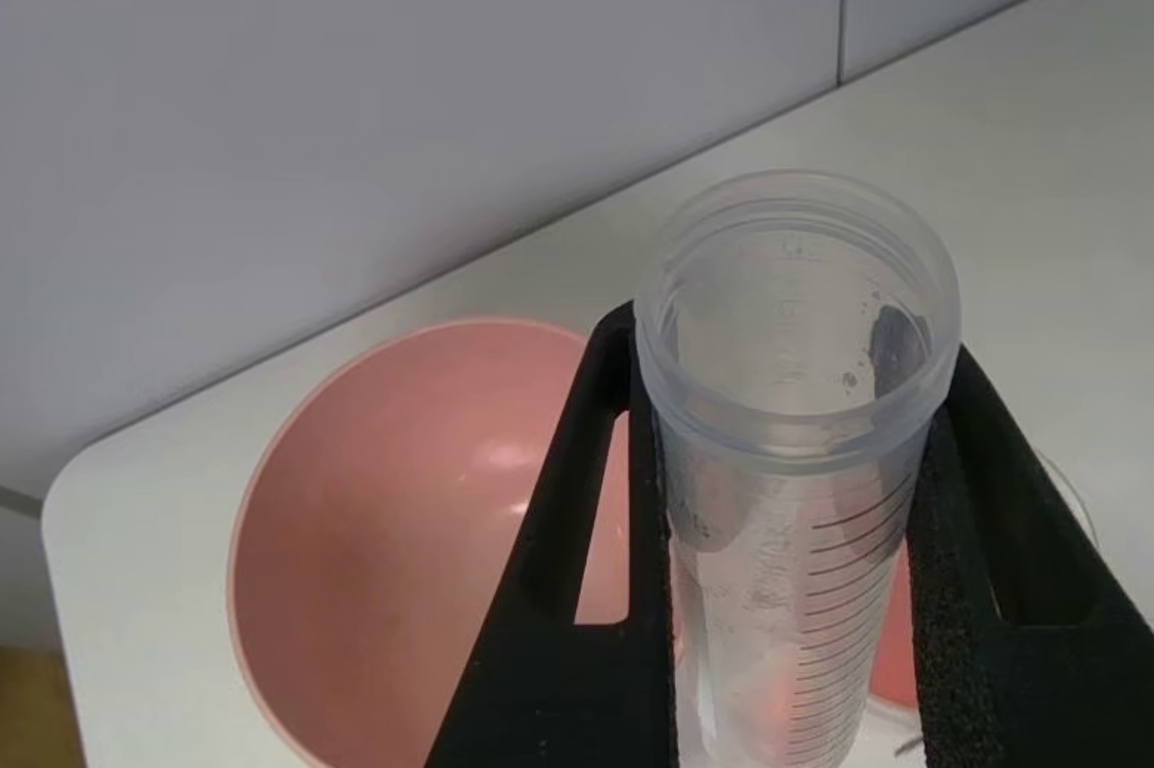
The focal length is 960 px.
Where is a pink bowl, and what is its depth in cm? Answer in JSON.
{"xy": [396, 474], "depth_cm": 34.2}
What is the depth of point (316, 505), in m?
0.32
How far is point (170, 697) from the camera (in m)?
0.36
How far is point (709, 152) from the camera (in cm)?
42.0
